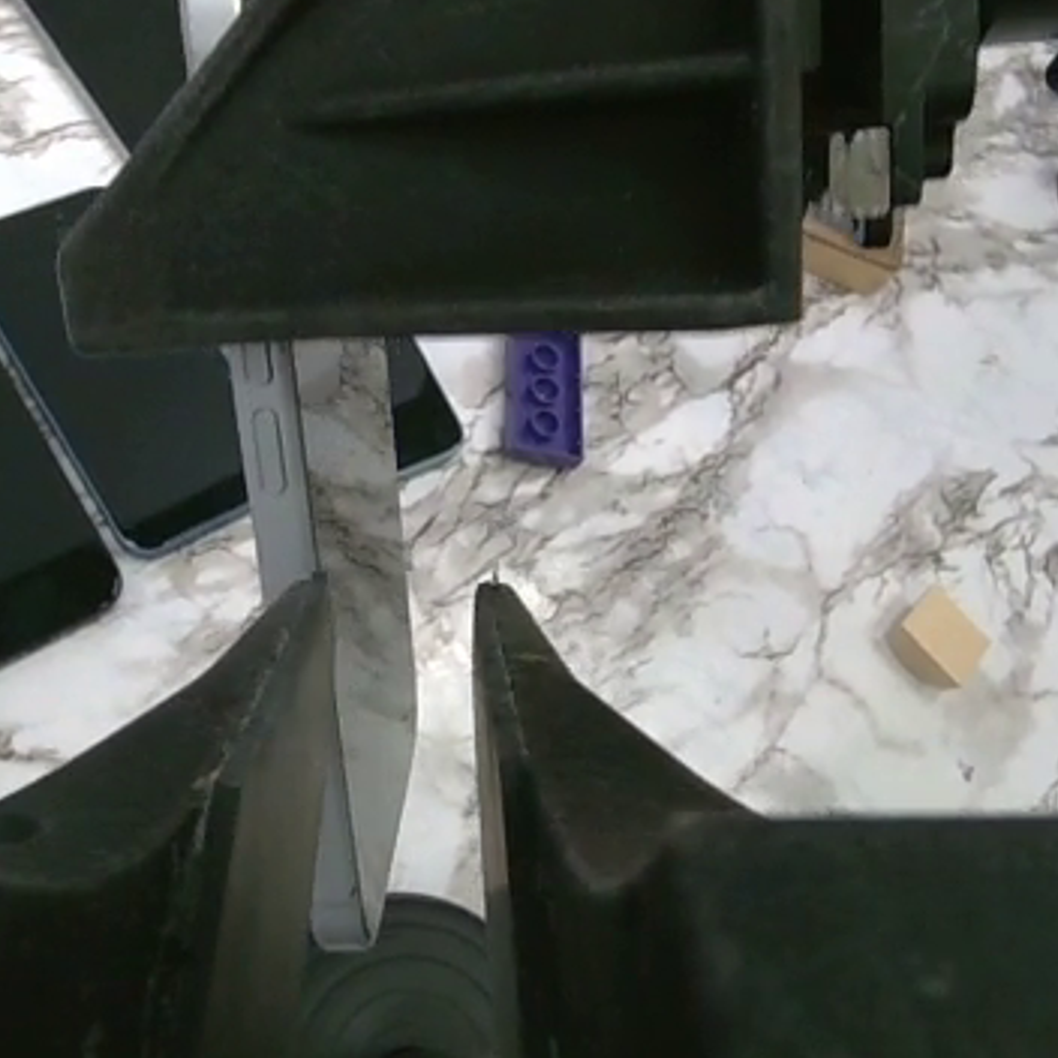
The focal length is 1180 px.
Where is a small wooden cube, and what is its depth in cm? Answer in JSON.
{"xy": [936, 644], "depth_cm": 49.3}
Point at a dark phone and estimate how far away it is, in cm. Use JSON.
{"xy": [148, 422], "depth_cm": 43.5}
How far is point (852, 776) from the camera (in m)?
0.474
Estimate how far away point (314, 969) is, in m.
0.368
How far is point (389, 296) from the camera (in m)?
0.125
